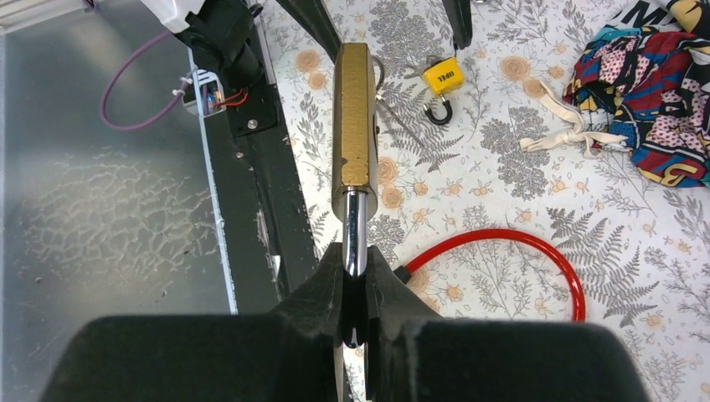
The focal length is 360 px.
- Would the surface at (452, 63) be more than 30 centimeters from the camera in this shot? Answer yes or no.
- Yes.
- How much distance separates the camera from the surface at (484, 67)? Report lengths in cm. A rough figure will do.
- ~51 centimeters.
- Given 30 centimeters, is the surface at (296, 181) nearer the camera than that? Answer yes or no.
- No.
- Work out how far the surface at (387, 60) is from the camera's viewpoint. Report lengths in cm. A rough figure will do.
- ~54 centimeters.
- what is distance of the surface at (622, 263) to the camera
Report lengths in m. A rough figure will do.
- ~0.43 meters.
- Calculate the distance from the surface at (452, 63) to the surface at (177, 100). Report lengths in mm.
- ~419 millimeters.
